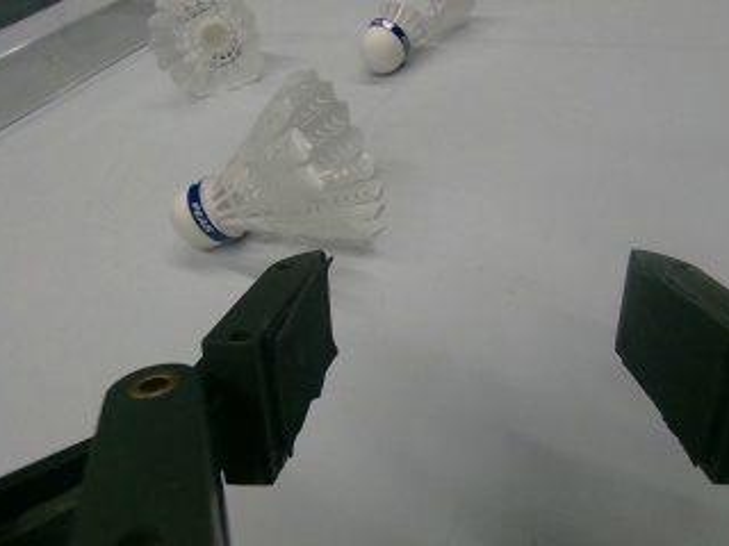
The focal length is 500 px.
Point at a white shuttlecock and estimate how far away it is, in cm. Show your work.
Position in the image: (203, 39)
Endpoints: (153, 48), (258, 48)
Size in pixels = 258 − 153 = 105 px
Real size ≈ 5.9 cm
Depth = focal length × real size / size in pixels = 500 × 5.9 / 105 = 28.1 cm
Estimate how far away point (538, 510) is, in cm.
11.6
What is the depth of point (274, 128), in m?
0.157
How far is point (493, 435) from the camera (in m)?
0.130
